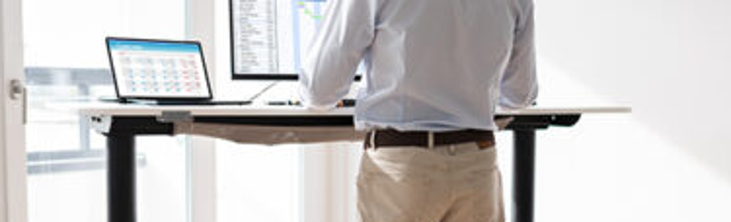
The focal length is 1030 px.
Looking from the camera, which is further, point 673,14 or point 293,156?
point 293,156

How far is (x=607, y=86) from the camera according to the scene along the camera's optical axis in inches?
115

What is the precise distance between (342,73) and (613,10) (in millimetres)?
1323

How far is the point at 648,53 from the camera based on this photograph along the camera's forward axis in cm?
282

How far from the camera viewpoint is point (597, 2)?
2.92m

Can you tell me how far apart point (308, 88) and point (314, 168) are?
5.44ft

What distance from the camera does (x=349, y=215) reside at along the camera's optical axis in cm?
355

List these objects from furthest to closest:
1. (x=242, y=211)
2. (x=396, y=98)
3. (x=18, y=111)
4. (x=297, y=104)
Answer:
(x=242, y=211) → (x=18, y=111) → (x=297, y=104) → (x=396, y=98)

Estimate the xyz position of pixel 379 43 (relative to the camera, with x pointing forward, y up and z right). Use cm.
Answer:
(180, 12, 2)

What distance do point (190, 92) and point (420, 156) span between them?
0.68m

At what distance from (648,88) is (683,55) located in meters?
0.13

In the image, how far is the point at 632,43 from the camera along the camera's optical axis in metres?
2.85

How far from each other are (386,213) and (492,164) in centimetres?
23

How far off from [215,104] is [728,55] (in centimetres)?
136

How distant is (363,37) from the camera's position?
1.79 meters

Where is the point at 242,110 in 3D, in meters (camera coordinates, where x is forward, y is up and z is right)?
(1.93, 0.00, -0.23)

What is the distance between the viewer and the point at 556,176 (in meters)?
3.05

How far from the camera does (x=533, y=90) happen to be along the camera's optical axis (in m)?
2.10

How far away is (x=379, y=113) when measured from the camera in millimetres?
1824

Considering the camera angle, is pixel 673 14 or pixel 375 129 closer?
pixel 375 129

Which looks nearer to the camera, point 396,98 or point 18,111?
point 396,98

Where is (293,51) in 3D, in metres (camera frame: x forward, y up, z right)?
(2.40, 0.14, -0.17)

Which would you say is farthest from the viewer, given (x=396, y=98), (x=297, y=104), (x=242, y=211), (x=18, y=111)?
(x=242, y=211)
